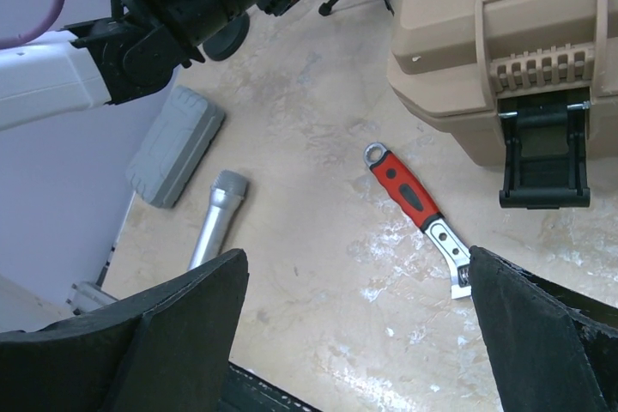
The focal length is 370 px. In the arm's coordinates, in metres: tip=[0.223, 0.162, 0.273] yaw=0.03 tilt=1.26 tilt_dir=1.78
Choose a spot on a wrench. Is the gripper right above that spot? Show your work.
Wrench: at (398, 180)
Going straight down, the gripper lands at: (488, 330)
Gap right in the picture ≈ -0.072 m
Gap up in the picture ≈ 0.165 m
Picture right, in the arm's axes = (cos(yaw), sin(yaw)) = (cos(0.03), sin(0.03)) = (1.000, 0.030)
Picture up, in the arm's axes = (-sin(yaw), cos(yaw)) = (-0.030, 1.000)
Move = gap right * picture right + gap up * picture up = -0.072 * (1.000, 0.030) + 0.165 * (-0.030, 1.000) = (-0.077, 0.163) m
Target = tip + move = (0.223, 0.162) + (-0.077, 0.163) = (0.146, 0.325) m
Distance to move = sqrt((-0.077)^2 + 0.163^2) = 0.180 m
Lined up (within 0.02 m)? 0.180 >= 0.02, so no
